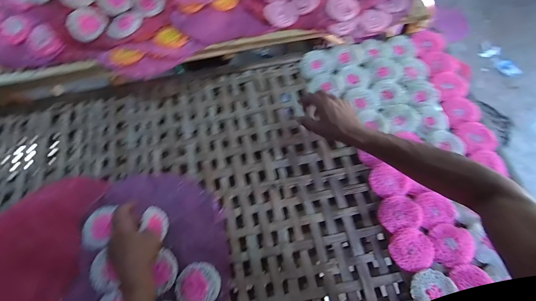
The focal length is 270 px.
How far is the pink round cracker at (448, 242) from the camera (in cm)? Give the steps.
Endpoints: (429, 239), (473, 239)
True size ~ 8.3 cm
Size in the image = 473 - 429 = 44 px
Depth = focal length * true size / size in the image = 270 * 8.3 / 44 = 50.9 cm
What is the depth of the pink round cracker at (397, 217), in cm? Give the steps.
Endpoints: (377, 215), (423, 215)
True size ~ 9.2 cm
Size in the image = 423 - 377 = 46 px
Depth = focal length * true size / size in the image = 270 * 9.2 / 46 = 54.0 cm
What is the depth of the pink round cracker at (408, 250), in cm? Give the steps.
Endpoints: (388, 250), (434, 250)
True size ~ 8.9 cm
Size in the image = 434 - 388 = 46 px
Depth = focal length * true size / size in the image = 270 * 8.9 / 46 = 52.2 cm
